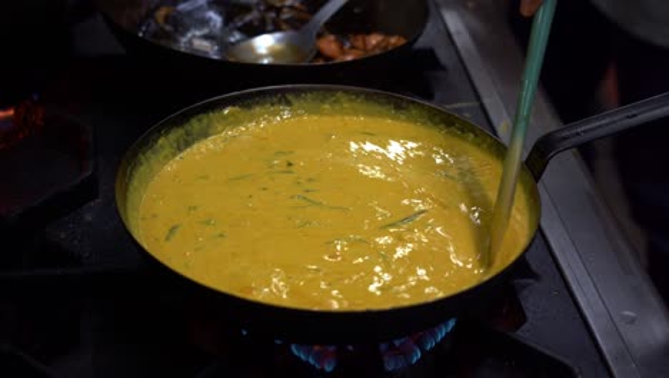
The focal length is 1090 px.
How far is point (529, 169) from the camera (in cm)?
79.8
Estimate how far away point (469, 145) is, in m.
0.86
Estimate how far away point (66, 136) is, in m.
0.94
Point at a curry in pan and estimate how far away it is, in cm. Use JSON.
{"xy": [328, 209], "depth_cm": 80.0}
